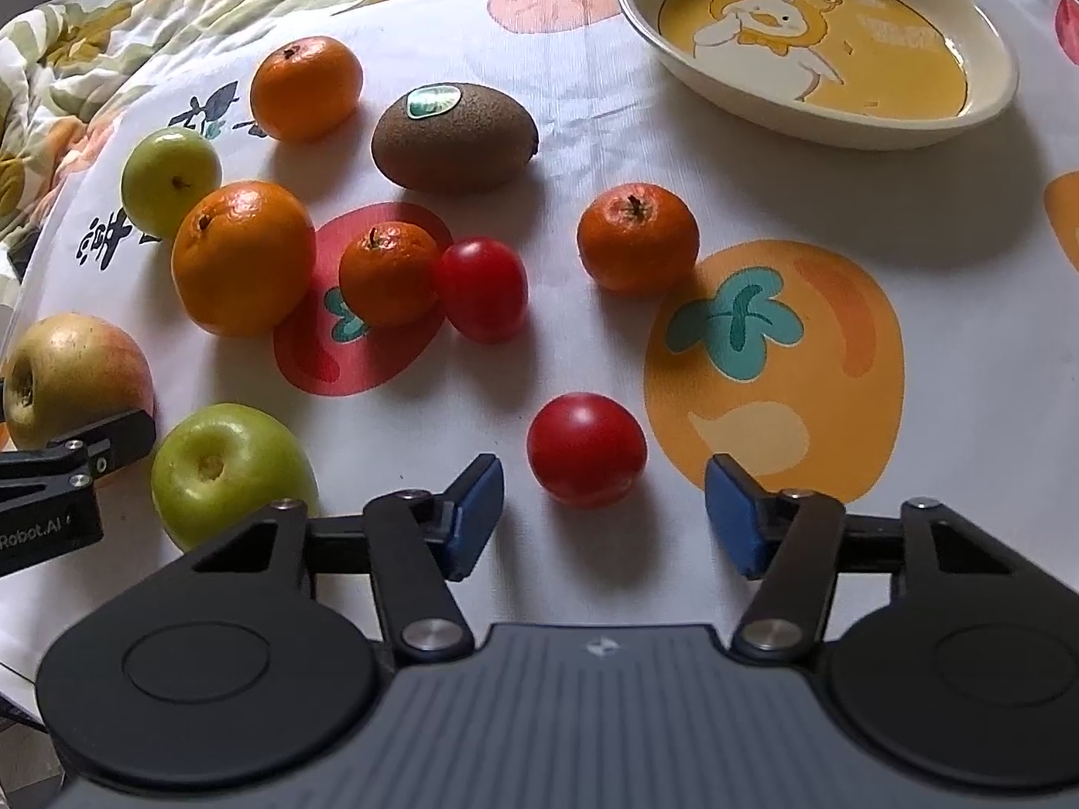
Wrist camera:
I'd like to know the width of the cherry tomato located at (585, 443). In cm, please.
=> 3.2 cm
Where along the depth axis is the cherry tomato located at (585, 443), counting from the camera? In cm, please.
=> 14.6 cm
